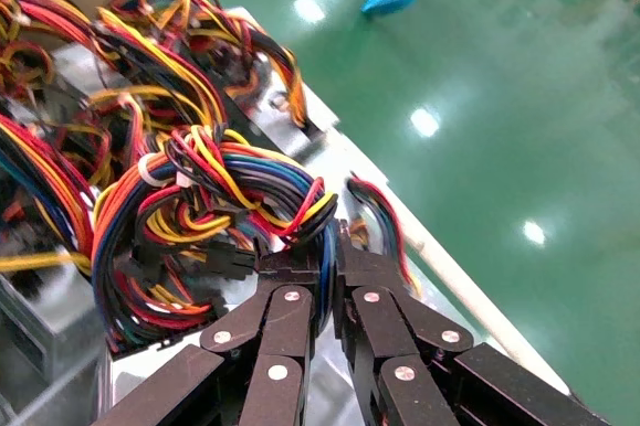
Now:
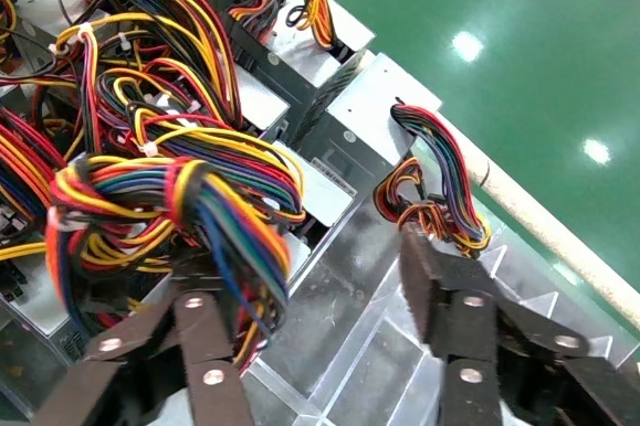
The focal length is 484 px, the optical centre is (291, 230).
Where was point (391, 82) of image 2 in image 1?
[348, 158]
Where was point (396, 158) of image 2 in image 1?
[347, 220]
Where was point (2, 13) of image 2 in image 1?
[39, 68]
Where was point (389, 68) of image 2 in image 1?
[348, 148]
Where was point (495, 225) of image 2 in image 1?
[426, 287]
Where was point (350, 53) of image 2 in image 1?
[318, 132]
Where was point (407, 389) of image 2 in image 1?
[339, 424]
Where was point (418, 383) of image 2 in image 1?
[348, 418]
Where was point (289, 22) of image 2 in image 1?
[272, 104]
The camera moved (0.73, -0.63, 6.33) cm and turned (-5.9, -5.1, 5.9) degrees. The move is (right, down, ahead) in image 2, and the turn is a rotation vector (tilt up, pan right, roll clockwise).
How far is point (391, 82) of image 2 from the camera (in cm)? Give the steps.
In image 1: (348, 158)
Lens distortion: small
Corrected for the turn = (348, 158) rotated by (5.9, 5.1, -5.9) degrees = (383, 97)
Parallax in y = 97 - 82 = 15 px
Pixels from centre = 97 - 230 = -133 px
Depth = (focal length × move down - pixels from centre × move ahead) / parallax = (484 × (-0.63) - (-133) × 6.33) / 15 = (-304.92 - (-841.89)) / 15 = 536.97 / 15 = 35.8 cm
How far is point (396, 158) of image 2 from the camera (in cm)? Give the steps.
In image 1: (347, 220)
Lens distortion: small
Corrected for the turn = (347, 220) rotated by (5.9, 5.1, -5.9) degrees = (388, 161)
Parallax in x = 388 - 396 = -8 px, too small to triangulate
Estimated depth ≈ 32.6 cm
